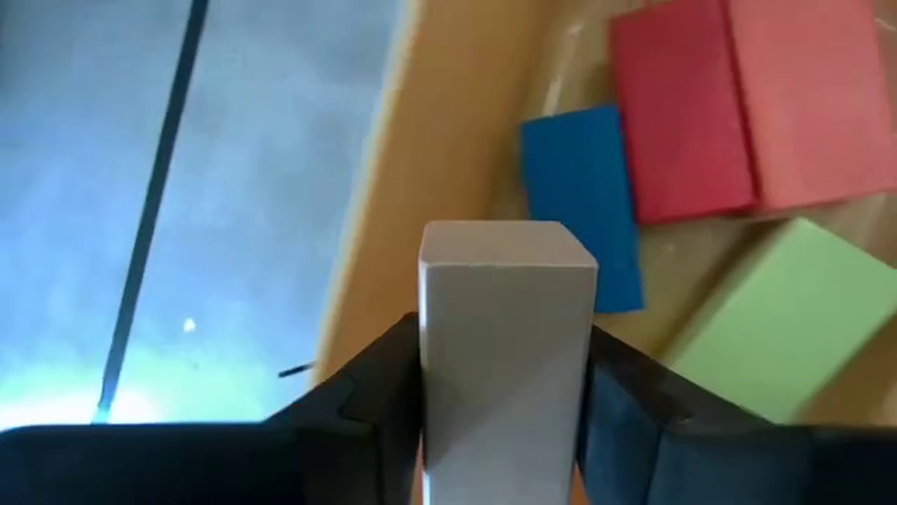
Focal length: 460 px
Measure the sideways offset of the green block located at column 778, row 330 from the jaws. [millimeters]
right by 70
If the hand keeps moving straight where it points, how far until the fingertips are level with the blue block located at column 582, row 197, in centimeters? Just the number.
2.9
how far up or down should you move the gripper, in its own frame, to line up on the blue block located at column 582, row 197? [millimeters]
up by 27
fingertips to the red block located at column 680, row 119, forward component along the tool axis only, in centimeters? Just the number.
2.6
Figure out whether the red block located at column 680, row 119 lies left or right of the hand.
right
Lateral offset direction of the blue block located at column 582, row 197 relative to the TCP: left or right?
right
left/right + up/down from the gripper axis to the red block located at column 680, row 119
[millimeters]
right by 49 and up by 49
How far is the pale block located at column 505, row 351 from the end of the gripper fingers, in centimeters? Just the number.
3.1
